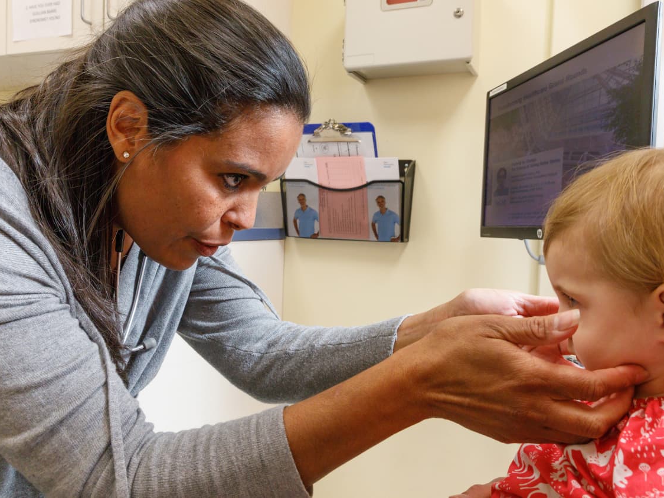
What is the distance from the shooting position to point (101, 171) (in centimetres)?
81

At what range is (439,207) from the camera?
1.62 m

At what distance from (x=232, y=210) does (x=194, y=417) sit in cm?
91

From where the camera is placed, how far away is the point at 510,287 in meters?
1.53

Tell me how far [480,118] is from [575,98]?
0.57 metres

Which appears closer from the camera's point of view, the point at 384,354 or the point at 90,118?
the point at 90,118

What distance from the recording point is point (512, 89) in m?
1.26

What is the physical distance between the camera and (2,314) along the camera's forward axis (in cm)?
60

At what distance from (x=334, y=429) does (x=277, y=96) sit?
0.44m

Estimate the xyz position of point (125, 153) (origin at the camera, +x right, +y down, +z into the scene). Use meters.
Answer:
(-0.28, -0.13, 0.76)

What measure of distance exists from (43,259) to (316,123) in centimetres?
120

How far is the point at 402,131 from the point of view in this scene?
5.45 feet

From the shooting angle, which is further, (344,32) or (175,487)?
(344,32)

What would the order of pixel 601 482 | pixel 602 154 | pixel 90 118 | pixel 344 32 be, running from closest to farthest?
pixel 601 482 < pixel 90 118 < pixel 602 154 < pixel 344 32

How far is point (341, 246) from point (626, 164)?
47.0 inches

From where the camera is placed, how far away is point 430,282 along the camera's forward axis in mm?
1646

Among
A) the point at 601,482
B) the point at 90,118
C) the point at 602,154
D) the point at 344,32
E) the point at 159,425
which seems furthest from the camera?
the point at 344,32

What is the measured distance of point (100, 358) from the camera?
26.4 inches

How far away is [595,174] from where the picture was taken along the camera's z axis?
2.16 ft

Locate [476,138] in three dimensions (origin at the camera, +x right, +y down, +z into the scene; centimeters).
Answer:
(42, -32, 157)

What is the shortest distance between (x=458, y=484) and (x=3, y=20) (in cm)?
183

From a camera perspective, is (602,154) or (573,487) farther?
(602,154)

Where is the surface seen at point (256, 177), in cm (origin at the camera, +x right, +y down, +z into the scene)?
(-11, -10, 78)
